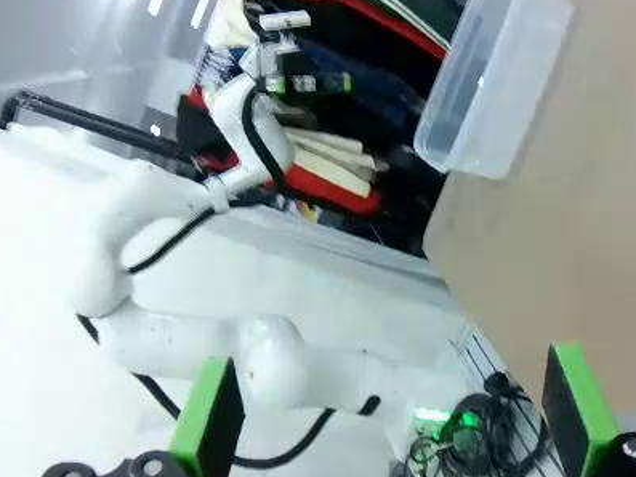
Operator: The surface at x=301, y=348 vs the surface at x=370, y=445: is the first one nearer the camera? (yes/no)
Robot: yes
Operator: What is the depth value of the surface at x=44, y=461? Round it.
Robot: 2.3 m
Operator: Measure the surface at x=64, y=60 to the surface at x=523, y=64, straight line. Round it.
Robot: 3.5 m
